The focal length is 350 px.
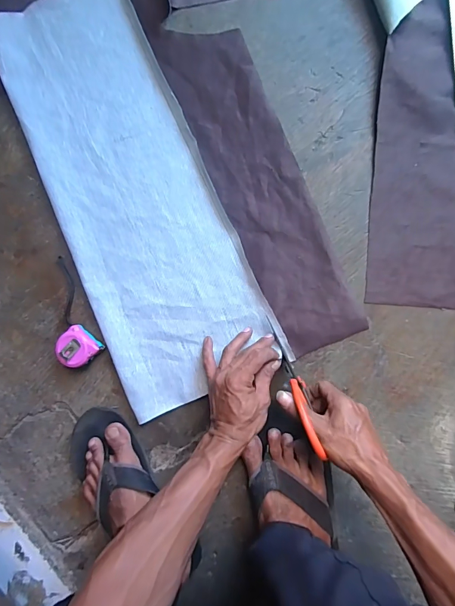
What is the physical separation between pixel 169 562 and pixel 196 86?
2.050ft

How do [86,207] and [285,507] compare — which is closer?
[285,507]

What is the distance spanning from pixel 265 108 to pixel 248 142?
6.1 cm

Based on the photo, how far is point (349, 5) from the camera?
1.741ft

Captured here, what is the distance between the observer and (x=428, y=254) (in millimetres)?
534

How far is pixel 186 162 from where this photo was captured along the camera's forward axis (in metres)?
0.549

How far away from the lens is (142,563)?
0.341 metres

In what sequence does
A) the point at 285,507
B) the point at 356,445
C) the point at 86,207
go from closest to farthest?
the point at 356,445 → the point at 285,507 → the point at 86,207

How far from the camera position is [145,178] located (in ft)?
1.814

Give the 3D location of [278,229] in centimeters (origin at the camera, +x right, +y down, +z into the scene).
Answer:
(7.8, -11.6, 54.2)

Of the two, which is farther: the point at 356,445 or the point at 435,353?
the point at 435,353

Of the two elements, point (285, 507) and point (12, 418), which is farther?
point (12, 418)

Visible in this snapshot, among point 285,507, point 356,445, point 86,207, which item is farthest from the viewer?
point 86,207

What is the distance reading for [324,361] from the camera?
1.799 ft

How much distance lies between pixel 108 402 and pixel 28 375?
0.463ft

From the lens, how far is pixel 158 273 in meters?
0.554

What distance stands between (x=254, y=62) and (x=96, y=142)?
28.5 cm

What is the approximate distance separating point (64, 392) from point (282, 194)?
469mm

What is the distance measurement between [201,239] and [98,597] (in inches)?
16.75

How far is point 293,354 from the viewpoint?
1.731ft

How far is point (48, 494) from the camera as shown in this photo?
0.580 m

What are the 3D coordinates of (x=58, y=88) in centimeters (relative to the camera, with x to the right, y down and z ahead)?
(-28.1, -35.8, 55.3)

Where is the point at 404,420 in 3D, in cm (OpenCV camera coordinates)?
(25.9, 17.0, 54.5)
